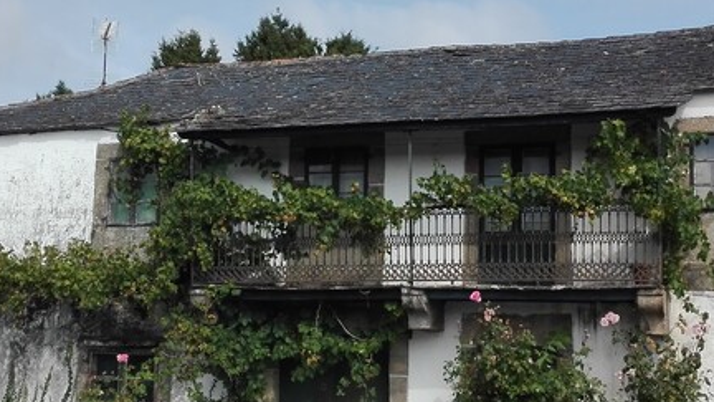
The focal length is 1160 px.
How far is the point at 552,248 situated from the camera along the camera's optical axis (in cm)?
1526

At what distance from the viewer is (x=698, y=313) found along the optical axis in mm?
14877

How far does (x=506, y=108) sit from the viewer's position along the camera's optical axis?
1533cm

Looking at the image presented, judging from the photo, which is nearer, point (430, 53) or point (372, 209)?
point (372, 209)

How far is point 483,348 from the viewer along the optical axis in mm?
14750

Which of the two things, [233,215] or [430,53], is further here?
[430,53]

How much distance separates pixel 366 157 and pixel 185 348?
372 cm

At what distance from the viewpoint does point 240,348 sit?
15.7m

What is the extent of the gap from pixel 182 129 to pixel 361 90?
10.3 feet

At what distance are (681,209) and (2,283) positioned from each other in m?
9.43

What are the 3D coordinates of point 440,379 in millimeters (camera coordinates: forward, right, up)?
(15693, 1129, -2416)

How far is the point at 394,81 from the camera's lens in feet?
59.6

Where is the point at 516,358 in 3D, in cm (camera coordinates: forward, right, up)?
(1452, 200, -197)

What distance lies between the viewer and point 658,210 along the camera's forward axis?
1434 centimetres

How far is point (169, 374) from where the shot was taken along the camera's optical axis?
15.7m

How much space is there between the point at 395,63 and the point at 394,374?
588 cm

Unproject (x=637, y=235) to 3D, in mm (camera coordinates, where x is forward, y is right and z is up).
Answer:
(14819, 3578, -444)

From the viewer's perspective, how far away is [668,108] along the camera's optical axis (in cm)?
1440

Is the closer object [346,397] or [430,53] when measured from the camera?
[346,397]

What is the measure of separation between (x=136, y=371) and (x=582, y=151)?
276 inches

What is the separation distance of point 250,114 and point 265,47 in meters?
17.0
